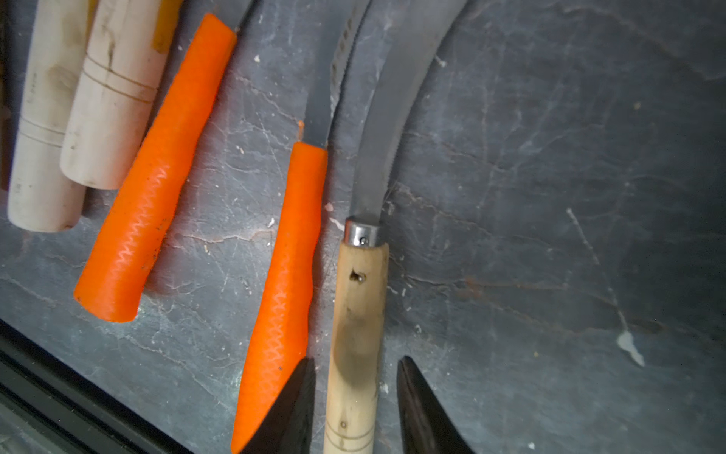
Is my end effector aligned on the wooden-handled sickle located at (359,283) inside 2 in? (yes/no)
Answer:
yes
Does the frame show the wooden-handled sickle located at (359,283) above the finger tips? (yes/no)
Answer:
yes
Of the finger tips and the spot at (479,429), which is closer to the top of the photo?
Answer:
the finger tips
